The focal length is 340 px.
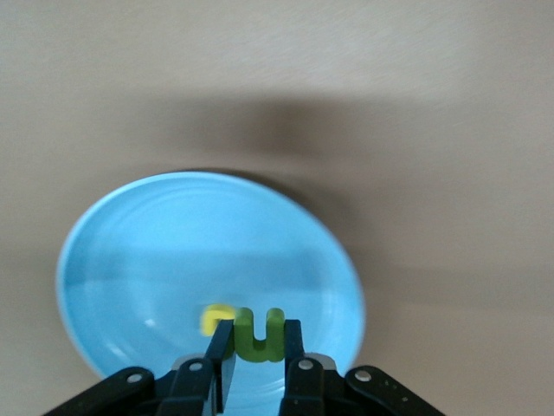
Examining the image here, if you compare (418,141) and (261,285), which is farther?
(261,285)

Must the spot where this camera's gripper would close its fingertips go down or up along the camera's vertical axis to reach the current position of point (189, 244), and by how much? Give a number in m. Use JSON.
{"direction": "up", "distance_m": 0.041}

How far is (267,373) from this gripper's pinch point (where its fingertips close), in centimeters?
10.4

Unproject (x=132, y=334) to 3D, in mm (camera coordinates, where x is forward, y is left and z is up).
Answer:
(242, 107, -89)

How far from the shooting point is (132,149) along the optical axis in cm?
20.3

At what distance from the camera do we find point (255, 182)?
206 millimetres

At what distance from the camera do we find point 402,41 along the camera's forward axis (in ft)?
0.569

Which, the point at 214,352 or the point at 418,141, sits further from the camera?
the point at 418,141

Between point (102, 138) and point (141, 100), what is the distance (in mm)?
35

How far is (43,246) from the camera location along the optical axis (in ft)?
0.759

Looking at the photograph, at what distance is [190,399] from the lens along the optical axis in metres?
0.091

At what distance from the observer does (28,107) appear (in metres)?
0.198

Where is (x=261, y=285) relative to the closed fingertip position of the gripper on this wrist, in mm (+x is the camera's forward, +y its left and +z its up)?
(62, 2, 13)

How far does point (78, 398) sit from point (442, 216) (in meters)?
0.200

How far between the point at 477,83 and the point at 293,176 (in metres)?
0.111

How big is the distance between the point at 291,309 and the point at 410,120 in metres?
0.142

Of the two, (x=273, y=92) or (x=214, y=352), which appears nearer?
(x=214, y=352)

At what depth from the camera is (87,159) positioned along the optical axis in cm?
20.7

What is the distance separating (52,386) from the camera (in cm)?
28.0

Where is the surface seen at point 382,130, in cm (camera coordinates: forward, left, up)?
(19.0, -5.8, 4.6)

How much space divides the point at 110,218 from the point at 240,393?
161 millimetres

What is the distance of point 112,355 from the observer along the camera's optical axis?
241mm

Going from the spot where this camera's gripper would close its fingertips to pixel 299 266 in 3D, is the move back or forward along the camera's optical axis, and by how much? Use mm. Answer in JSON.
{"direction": "forward", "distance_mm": 54}

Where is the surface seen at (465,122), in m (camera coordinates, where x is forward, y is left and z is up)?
(0.186, -0.104, 0.050)

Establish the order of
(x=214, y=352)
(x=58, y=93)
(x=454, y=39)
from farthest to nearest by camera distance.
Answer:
(x=58, y=93)
(x=454, y=39)
(x=214, y=352)

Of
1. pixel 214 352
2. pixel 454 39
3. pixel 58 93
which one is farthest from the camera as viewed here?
pixel 58 93

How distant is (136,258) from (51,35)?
0.137m
